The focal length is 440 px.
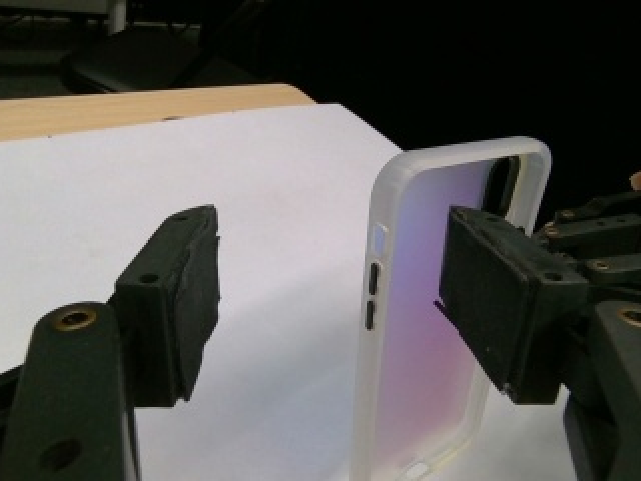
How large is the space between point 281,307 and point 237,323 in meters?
0.038

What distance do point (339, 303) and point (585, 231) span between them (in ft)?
0.623

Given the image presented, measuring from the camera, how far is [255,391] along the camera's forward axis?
267 millimetres

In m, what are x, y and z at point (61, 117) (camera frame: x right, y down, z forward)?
(-0.254, -0.121, 0.414)

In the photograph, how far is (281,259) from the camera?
0.358 m

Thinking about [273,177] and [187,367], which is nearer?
[187,367]

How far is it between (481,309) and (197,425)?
20.2 centimetres

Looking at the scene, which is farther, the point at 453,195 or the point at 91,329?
the point at 453,195

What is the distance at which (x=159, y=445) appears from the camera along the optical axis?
0.740ft

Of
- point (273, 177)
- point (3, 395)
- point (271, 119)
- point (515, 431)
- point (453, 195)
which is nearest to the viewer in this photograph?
point (3, 395)

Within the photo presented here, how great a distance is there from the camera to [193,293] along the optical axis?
8.3 centimetres

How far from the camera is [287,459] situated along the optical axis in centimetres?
24.5

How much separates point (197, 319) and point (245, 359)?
8.08 inches

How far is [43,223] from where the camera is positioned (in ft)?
0.983

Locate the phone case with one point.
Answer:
[421,331]

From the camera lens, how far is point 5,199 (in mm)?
303

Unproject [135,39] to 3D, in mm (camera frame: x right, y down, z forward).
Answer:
(-458, -498, 1052)

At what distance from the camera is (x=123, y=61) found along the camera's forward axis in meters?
0.949
